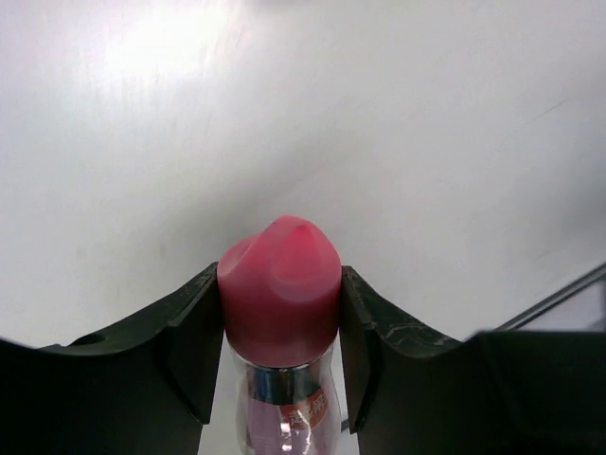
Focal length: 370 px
### Tell me the distance from the viewpoint to point 143,257.
9.7 inches

### Is the gap between the camera and point 424,348 smaller than 1 inch? Answer yes or no.
no

### distance from point 567,86 to the stubby pink tube at 279,284?
12.0 inches

### I want to know how far the stubby pink tube at 279,284 is from the camera.
4.5 inches

### Checking: how far is point 293,182 from my camera right now?
10.1 inches

### In this image, which is closer: point 271,389 or point 102,131?
point 271,389

### Let me know the depth of point 447,45.
10.1 inches

### is the camera less than 8 inches away from point 567,86
Answer yes or no.
no

